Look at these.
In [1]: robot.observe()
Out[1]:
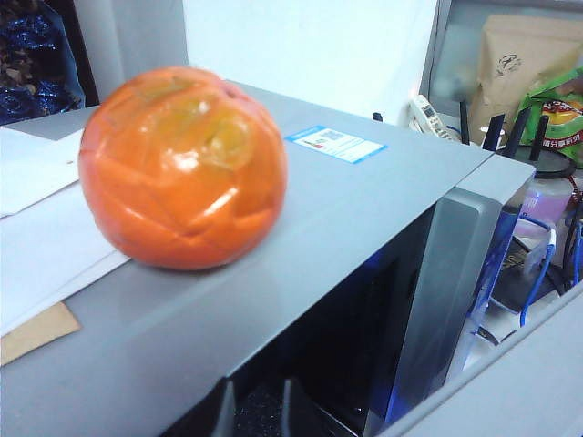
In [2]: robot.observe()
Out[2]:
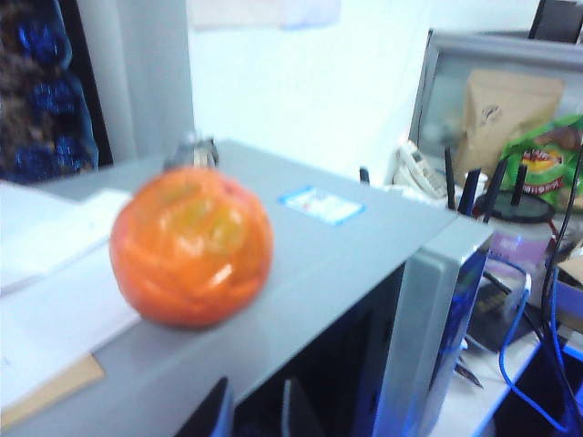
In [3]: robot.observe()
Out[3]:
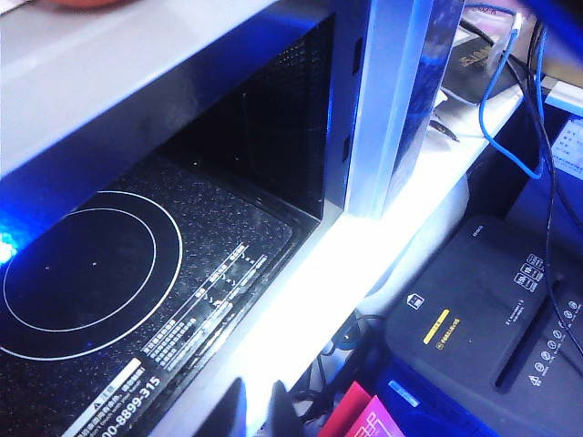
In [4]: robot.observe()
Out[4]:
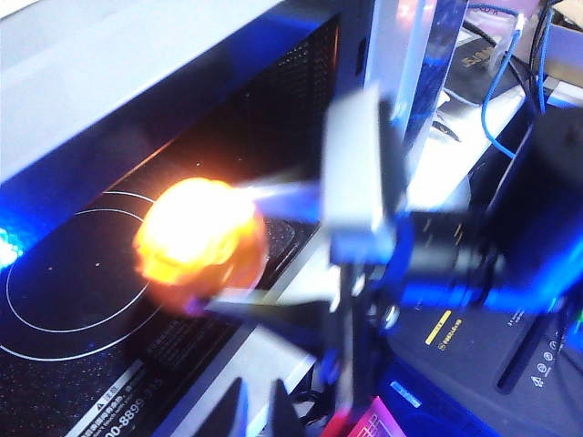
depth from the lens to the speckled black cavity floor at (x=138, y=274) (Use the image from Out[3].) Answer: Approximately 34.2 cm
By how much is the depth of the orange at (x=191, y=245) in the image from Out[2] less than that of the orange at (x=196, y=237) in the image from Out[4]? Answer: 4.9 cm
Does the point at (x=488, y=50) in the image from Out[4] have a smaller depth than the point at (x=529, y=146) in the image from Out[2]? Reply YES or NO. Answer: YES
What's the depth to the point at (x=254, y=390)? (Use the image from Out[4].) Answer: Approximately 30.8 cm
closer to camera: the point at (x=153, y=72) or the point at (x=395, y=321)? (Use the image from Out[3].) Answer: The point at (x=153, y=72)
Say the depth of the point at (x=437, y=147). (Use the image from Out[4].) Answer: Approximately 49.6 cm
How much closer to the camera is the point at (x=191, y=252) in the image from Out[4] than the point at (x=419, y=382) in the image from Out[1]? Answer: 11.0 cm
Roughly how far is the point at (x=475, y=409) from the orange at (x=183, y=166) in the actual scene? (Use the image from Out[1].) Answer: Approximately 11.5 cm
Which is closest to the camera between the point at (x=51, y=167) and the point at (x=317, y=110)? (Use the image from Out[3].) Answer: The point at (x=51, y=167)
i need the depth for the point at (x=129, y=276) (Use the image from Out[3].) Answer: Approximately 34.0 cm
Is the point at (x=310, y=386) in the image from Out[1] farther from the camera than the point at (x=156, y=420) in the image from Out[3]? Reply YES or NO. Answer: YES
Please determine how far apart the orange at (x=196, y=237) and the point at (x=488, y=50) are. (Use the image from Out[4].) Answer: Approximately 50.8 cm
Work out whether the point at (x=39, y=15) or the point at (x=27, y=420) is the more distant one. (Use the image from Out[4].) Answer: The point at (x=27, y=420)
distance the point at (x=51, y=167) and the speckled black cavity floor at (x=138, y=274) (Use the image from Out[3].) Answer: Approximately 24.2 cm
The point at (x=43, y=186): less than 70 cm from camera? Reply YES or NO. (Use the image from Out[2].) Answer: YES
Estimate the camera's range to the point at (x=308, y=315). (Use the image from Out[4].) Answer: Approximately 20.4 cm
